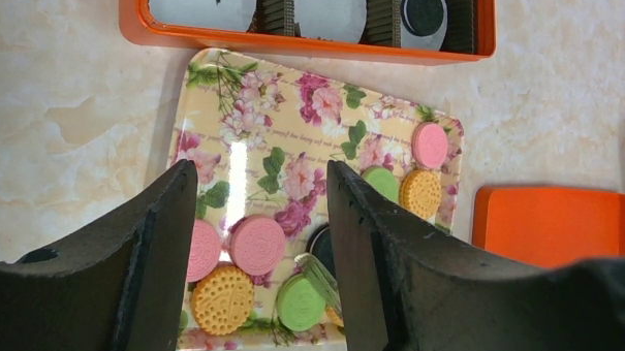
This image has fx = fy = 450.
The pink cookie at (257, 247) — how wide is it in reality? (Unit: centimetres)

Approximately 4.3 centimetres

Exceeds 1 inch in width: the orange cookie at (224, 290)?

Yep

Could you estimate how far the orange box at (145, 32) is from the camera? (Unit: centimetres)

Approximately 27.2 centimetres

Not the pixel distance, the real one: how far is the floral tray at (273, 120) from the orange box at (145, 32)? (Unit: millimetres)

Approximately 128 millimetres

